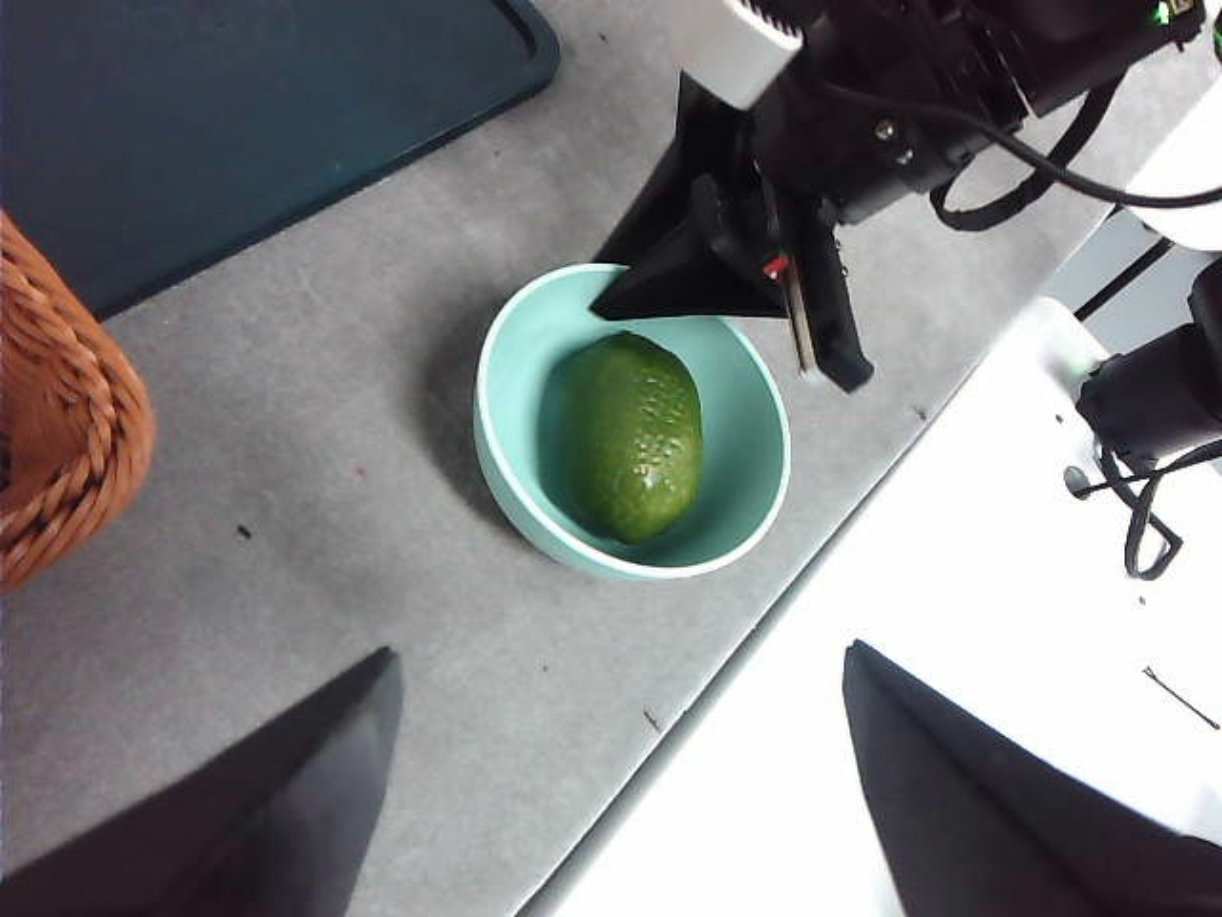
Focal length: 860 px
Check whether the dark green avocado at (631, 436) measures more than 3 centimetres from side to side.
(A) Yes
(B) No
(A) Yes

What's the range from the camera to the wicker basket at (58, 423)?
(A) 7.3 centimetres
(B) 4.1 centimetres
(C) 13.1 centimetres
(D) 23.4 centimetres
(D) 23.4 centimetres

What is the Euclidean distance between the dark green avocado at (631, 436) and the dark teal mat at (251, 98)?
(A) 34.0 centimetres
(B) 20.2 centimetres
(B) 20.2 centimetres

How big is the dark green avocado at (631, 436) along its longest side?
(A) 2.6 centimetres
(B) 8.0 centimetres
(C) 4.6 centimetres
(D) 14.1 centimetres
(B) 8.0 centimetres

